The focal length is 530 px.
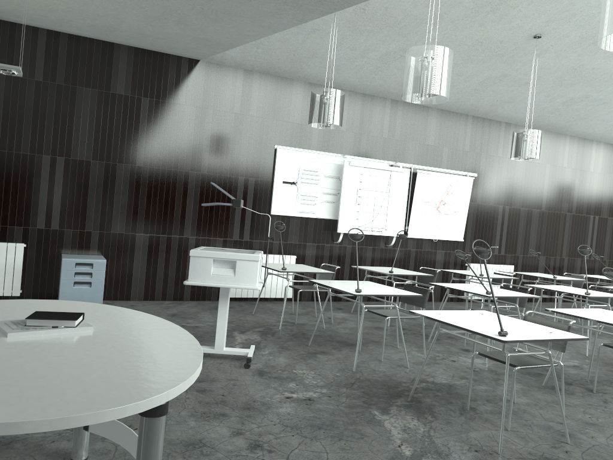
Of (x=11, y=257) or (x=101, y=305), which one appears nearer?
(x=101, y=305)

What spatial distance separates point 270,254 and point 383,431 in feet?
15.0

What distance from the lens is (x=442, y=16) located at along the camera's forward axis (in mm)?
6503

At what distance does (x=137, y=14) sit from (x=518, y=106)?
21.7 ft

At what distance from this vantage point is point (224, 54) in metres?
7.07

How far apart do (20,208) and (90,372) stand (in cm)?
551

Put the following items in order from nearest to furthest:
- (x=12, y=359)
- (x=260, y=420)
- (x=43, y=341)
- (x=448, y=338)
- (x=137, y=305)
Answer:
(x=12, y=359) → (x=43, y=341) → (x=260, y=420) → (x=448, y=338) → (x=137, y=305)

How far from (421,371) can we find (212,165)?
14.7ft

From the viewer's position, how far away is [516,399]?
159 inches

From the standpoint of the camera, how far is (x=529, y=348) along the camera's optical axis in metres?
5.92

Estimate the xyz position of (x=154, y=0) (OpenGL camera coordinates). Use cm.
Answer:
(-117, 177, -409)

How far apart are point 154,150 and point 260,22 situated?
10.3 feet

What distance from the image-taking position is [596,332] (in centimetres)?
453

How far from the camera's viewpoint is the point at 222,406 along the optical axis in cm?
343

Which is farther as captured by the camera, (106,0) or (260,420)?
(106,0)

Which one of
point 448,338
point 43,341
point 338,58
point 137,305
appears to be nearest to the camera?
point 43,341

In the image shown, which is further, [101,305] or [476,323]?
[476,323]

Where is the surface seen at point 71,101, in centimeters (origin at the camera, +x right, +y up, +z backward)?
(-287, 157, -648)

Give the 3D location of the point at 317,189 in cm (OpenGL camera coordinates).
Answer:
(17, 60, -792)

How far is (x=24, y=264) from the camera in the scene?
635 cm

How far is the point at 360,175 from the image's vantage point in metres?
8.01

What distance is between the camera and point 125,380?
1507mm

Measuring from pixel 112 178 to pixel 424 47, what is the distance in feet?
14.3
